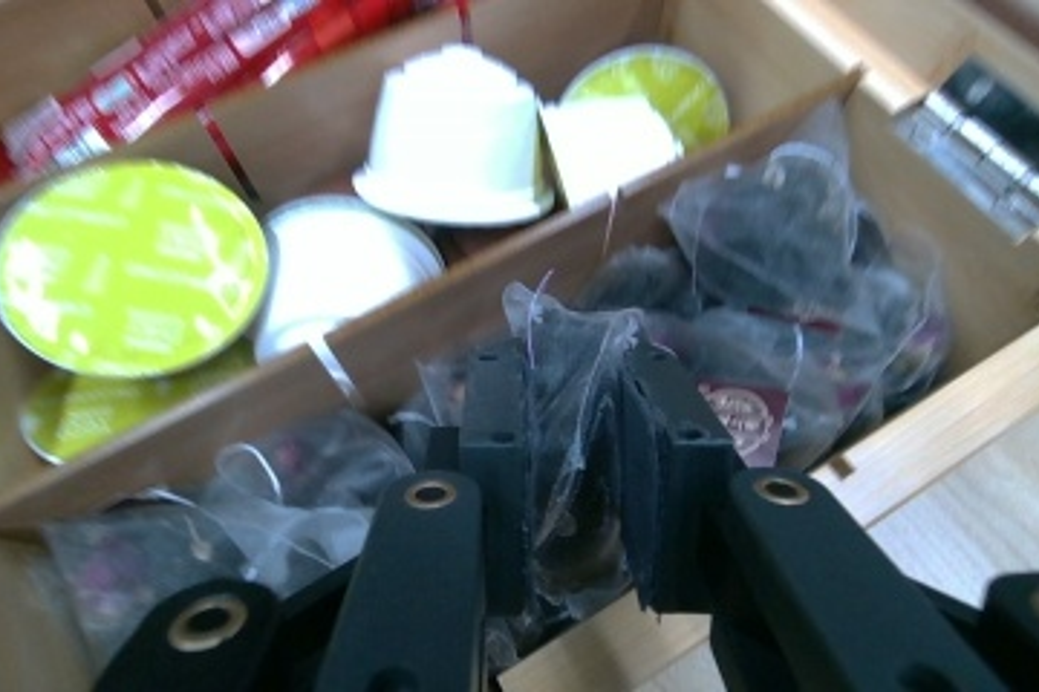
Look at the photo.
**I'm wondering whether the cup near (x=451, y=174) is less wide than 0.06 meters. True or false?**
true

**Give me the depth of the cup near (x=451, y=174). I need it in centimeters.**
approx. 14.6 centimeters

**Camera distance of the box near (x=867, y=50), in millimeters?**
approx. 150 millimeters

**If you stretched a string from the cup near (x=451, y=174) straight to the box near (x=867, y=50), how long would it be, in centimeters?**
approx. 10.5 centimeters

